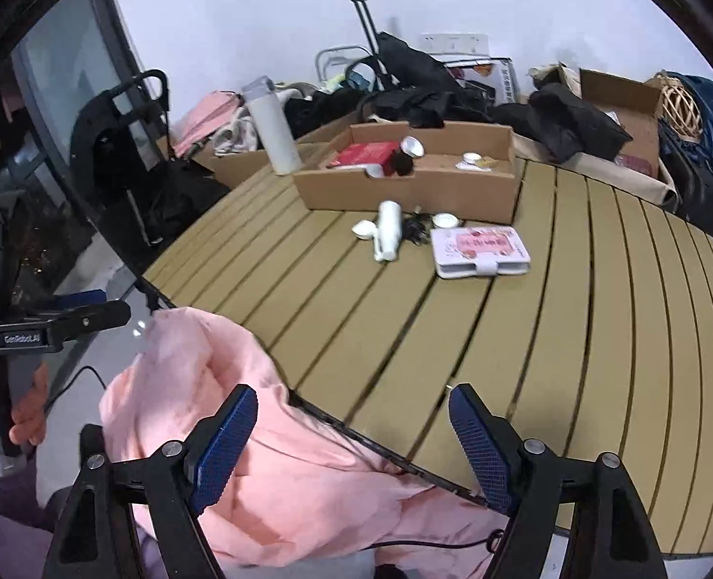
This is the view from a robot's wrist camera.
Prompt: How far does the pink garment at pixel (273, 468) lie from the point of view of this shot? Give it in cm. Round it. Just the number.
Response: 19

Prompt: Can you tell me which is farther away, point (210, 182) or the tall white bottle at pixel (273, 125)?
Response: point (210, 182)

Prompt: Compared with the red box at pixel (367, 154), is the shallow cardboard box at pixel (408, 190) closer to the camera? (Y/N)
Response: Y

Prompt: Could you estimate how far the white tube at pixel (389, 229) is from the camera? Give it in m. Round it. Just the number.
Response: 0.35

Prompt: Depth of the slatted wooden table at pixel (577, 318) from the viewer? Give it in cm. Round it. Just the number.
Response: 24

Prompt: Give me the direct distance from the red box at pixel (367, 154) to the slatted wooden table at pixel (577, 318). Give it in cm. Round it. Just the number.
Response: 41

